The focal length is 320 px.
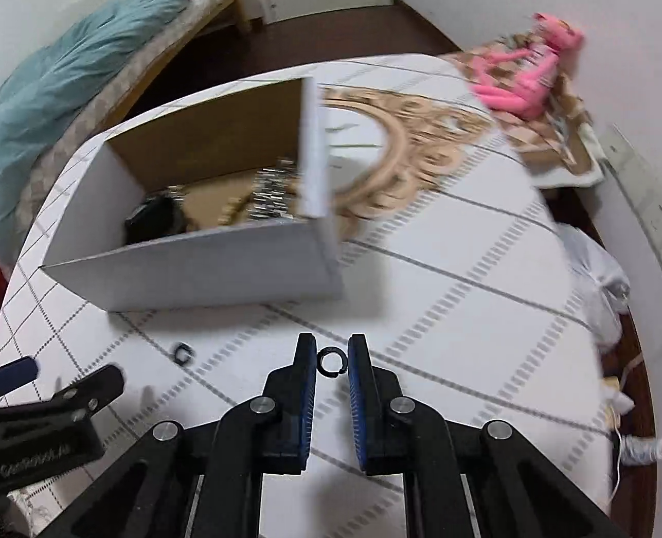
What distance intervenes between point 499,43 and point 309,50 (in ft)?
3.531

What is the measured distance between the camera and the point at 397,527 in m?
0.109

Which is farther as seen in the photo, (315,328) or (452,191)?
(452,191)

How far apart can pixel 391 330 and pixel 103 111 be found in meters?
0.782

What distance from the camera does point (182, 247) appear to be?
123 mm

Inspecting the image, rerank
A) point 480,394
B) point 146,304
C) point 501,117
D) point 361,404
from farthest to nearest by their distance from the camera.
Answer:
point 501,117
point 146,304
point 480,394
point 361,404

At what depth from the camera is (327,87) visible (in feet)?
0.947

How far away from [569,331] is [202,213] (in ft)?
0.841

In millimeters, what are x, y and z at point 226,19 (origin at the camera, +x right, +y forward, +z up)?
(-776, 1700, 1833)

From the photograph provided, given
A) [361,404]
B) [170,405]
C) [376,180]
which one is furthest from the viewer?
[376,180]

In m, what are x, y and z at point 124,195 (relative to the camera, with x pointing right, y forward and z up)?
(-0.172, 0.218, 0.061)

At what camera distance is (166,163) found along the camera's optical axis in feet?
0.729

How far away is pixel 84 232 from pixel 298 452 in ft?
0.689

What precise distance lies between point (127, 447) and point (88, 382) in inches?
2.44

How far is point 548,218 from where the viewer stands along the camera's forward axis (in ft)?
0.573

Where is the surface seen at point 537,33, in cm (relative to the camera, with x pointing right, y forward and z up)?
(45.6, 43.6, 51.5)

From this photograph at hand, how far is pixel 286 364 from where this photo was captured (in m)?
0.160

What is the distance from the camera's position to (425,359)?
14.9cm

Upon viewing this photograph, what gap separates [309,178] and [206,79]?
1.734 meters

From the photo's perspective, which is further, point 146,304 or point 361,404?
point 146,304

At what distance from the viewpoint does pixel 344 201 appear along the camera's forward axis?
20.7 centimetres

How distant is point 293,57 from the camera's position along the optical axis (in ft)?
4.402

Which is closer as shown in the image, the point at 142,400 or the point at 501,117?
the point at 142,400
